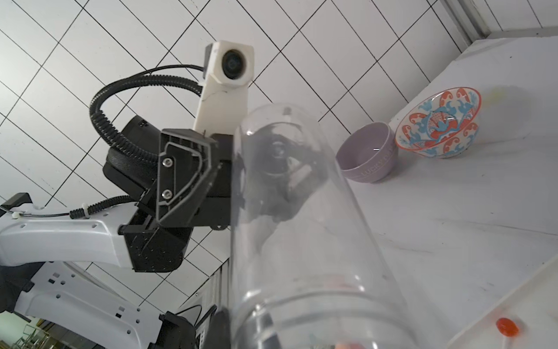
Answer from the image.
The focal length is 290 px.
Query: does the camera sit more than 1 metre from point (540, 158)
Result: No
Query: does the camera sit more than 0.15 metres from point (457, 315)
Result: Yes
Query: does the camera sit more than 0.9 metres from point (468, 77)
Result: No
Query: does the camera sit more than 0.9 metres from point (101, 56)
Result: No
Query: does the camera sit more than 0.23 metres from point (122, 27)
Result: Yes
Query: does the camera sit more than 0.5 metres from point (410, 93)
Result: Yes
